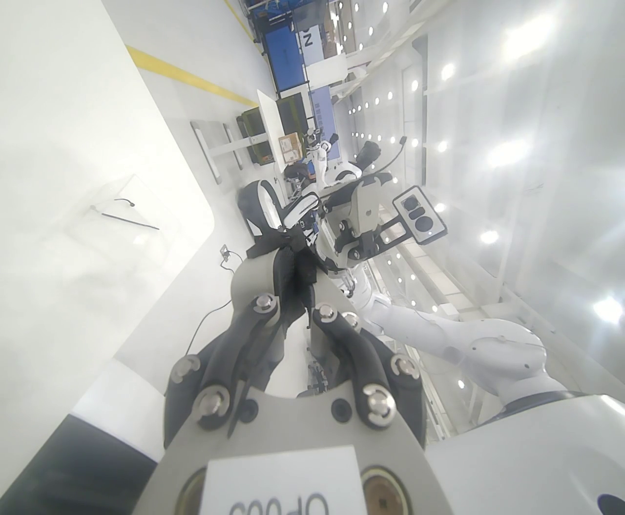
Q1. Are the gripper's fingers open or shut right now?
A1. The gripper looks closed, with its fingers brought together.

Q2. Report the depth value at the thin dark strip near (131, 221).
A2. 0.31 m

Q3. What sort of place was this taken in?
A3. A bright indoor robotics workspace

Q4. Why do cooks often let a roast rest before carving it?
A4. Resting helps the meat hold on to its juices when it is cut.

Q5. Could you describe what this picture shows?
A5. A sideways view from a robot's wrist shows a dark and metallic gripper beside a white table, with white robot arms and other equipment in a large, brightly lit hall.

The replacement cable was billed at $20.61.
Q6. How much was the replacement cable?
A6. The replacement cable was $20.61.

